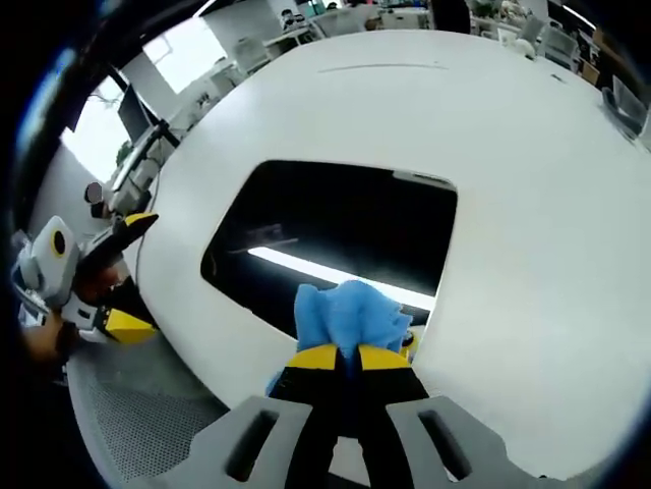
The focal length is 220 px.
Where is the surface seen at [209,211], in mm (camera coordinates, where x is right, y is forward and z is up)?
(-175, 249, 50)

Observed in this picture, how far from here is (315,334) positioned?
0.114 m

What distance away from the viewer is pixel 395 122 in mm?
215

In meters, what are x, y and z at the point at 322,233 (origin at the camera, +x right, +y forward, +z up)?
(-0.012, 0.172, 0.012)

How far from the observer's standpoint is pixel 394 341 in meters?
0.112

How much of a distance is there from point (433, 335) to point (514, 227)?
0.108 m

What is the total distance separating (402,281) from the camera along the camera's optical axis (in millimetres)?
138

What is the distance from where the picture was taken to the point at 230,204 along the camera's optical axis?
0.237 meters

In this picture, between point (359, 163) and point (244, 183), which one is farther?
point (244, 183)

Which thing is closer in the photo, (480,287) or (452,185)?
(480,287)

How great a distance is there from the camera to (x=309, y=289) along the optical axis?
124mm

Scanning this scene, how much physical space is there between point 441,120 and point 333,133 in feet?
0.439

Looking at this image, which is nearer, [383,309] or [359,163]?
[383,309]

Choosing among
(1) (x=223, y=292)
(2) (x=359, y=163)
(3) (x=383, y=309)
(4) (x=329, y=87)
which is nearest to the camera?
(3) (x=383, y=309)

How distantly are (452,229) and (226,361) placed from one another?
21.7cm

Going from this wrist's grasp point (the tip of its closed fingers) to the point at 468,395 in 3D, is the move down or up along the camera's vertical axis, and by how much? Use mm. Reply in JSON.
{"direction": "down", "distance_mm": 41}

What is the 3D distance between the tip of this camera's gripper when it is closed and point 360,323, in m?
0.023

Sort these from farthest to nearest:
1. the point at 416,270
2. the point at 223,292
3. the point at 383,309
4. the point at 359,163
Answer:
the point at 359,163
the point at 223,292
the point at 416,270
the point at 383,309

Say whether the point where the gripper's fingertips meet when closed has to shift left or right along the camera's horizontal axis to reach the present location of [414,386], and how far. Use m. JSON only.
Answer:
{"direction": "right", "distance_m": 0.018}

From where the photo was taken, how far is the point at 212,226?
233 mm

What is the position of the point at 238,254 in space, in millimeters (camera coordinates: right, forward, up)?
(-97, 193, -6)

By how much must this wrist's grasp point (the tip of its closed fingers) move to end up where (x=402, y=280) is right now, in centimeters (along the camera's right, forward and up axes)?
(3.1, 1.0, 3.4)

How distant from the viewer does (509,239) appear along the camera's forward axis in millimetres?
128

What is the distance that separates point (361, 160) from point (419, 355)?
17.9cm

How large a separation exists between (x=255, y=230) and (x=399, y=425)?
0.194 metres

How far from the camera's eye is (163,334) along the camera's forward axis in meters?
0.191

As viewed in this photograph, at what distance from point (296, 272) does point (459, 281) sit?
121 millimetres
